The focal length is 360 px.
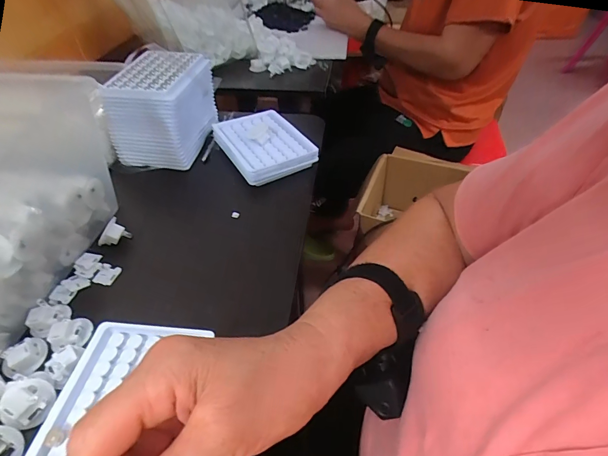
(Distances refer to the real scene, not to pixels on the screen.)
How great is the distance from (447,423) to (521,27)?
2.759ft

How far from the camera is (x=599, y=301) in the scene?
161 mm

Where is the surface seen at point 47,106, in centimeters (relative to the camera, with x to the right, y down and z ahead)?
(-30.3, -14.4, 42.9)

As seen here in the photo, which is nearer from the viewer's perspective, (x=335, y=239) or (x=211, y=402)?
(x=211, y=402)

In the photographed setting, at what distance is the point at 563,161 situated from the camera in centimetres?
21.6

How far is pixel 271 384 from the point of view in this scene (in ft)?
0.551

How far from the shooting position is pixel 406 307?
25.9cm

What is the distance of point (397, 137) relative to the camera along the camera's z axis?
0.915 m

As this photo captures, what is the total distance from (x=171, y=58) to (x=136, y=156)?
13.3 cm

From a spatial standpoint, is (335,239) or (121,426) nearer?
(121,426)

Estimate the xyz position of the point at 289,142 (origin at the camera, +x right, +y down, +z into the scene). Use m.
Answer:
(-0.019, -0.111, 0.469)

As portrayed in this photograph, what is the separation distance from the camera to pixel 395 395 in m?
0.263

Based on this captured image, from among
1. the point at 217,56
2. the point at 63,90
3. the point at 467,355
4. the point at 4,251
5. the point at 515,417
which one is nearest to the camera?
the point at 515,417

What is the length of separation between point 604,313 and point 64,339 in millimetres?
360

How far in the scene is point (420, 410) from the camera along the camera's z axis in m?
0.234

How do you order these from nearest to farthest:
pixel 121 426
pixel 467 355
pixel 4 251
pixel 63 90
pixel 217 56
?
pixel 121 426 → pixel 467 355 → pixel 4 251 → pixel 63 90 → pixel 217 56

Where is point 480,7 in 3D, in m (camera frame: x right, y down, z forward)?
(0.358, -0.447, 0.734)

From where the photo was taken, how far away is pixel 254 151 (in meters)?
0.454

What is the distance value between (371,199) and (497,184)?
59.8 centimetres

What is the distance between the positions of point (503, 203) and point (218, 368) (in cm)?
22.1

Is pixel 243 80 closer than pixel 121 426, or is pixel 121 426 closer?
pixel 121 426

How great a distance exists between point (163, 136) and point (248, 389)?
0.362m

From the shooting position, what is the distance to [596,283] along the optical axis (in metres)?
0.166
